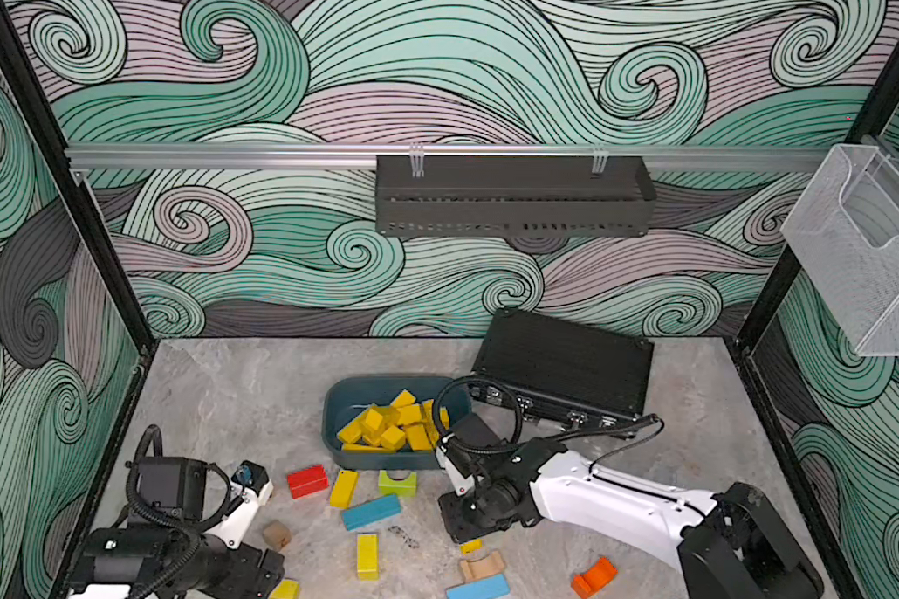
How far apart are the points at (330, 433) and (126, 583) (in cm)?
58.3
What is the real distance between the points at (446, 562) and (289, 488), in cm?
27.2
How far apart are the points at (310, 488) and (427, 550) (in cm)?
21.0
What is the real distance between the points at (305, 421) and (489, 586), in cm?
42.6
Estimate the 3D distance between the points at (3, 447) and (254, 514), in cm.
41.1
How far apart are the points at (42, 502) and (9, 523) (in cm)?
7.9
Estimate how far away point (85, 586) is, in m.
0.50
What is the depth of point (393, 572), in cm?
93.6
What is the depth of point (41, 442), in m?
0.95
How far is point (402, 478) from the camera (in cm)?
101.4
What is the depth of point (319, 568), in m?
0.94
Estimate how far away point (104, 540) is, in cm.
53.0
